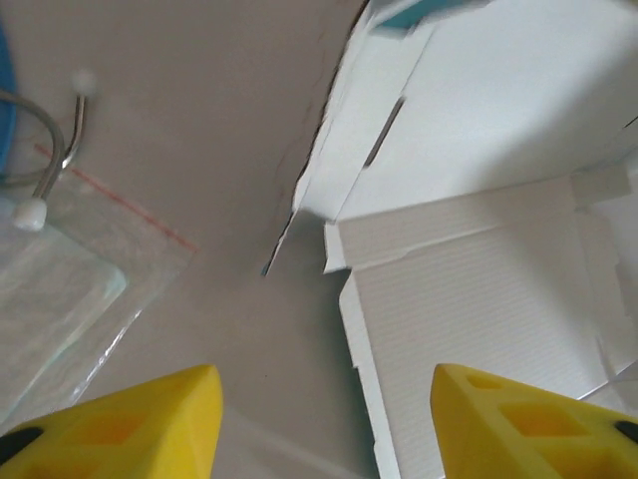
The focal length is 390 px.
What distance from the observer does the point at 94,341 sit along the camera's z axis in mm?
175

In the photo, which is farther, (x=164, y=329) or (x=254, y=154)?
(x=254, y=154)

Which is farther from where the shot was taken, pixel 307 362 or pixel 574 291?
pixel 574 291

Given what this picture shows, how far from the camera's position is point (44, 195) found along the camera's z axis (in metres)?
0.173

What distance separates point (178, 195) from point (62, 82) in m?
0.081

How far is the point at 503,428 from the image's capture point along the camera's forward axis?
62 millimetres

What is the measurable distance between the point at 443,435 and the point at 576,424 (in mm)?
30

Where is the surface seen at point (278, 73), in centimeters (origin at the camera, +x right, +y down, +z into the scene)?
(-2.6, -10.5, 24.8)

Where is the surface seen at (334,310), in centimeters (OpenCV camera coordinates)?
(0.8, 4.1, 22.2)

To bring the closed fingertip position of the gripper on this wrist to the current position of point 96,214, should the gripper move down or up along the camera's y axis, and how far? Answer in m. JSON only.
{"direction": "up", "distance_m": 0.047}

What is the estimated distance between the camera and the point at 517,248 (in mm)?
287

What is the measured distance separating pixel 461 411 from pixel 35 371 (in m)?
0.173

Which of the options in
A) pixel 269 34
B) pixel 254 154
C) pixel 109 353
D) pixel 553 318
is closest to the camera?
pixel 109 353

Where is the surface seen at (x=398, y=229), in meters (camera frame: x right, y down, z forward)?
(0.050, -0.006, 0.248)

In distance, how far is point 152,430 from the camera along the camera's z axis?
0.209ft

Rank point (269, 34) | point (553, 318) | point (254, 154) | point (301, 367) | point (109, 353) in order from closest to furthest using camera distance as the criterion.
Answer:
point (109, 353) < point (301, 367) < point (254, 154) < point (269, 34) < point (553, 318)

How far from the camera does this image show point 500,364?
10.03 inches

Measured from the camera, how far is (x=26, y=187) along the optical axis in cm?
17.8

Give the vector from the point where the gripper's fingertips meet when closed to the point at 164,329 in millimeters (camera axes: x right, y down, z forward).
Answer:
(-76, 9, 94)

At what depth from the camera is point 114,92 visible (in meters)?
0.206

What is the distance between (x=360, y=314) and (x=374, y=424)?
0.195 ft

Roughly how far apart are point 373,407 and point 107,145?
198 mm

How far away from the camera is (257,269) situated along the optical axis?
21.2 cm

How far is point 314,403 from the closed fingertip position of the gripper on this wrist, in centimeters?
12.3

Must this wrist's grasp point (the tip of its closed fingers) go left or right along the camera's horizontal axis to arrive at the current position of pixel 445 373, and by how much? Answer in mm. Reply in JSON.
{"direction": "right", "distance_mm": 26}

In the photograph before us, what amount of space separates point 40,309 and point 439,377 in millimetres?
169

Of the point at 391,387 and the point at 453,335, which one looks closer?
the point at 391,387
